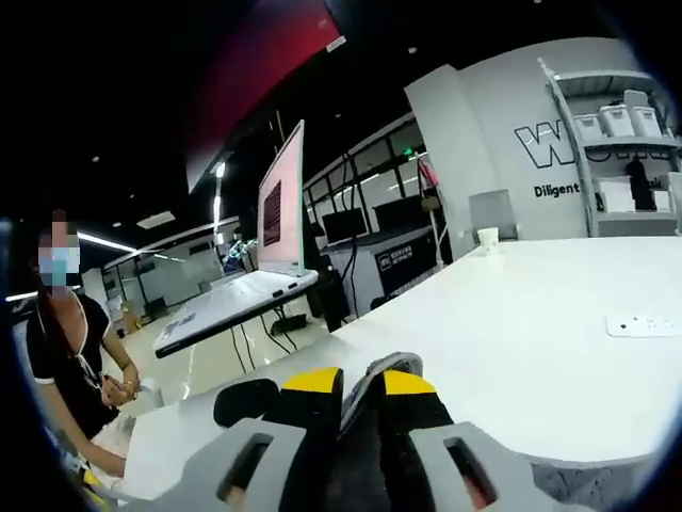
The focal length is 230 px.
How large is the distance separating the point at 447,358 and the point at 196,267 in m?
5.714

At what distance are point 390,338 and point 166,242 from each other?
583.1cm

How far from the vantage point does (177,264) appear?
4168 mm

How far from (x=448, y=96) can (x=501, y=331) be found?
103.03 inches

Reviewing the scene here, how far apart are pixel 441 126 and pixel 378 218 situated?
6.259 ft

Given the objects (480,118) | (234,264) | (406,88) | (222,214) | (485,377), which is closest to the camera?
(485,377)

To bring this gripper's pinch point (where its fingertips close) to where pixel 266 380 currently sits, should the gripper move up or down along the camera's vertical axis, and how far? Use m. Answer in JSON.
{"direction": "down", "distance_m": 0.099}

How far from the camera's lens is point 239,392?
0.234 meters

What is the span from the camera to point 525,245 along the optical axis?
61.0 centimetres

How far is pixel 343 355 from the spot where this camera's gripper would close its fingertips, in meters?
0.217

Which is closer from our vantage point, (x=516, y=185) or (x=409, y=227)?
(x=516, y=185)

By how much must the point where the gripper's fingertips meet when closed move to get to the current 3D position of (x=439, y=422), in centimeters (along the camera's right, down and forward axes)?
(1.8, -0.2, -6.8)

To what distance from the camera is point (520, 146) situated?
158.5cm

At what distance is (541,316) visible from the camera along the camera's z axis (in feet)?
0.796

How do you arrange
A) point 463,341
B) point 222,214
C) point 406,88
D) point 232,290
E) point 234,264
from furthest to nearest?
1. point 222,214
2. point 234,264
3. point 406,88
4. point 232,290
5. point 463,341

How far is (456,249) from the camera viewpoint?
236.3cm

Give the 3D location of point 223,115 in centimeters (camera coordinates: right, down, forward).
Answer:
(-26.6, -30.9, 32.6)

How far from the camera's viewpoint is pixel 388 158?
11.544ft

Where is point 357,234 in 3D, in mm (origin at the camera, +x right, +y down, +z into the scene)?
(55, -428, 2949)

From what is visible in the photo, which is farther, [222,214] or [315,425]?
[222,214]

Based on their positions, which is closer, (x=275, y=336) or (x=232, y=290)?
(x=232, y=290)

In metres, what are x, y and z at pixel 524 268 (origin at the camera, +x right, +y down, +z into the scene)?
(0.419, 0.004, 0.436)

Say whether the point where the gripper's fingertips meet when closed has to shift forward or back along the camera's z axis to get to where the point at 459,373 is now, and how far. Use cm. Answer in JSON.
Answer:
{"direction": "forward", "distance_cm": 8.6}

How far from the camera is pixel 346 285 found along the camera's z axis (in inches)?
93.30

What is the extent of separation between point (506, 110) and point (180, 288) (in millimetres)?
6644

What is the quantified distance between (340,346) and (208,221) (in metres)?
5.616

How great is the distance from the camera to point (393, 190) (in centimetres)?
366.1
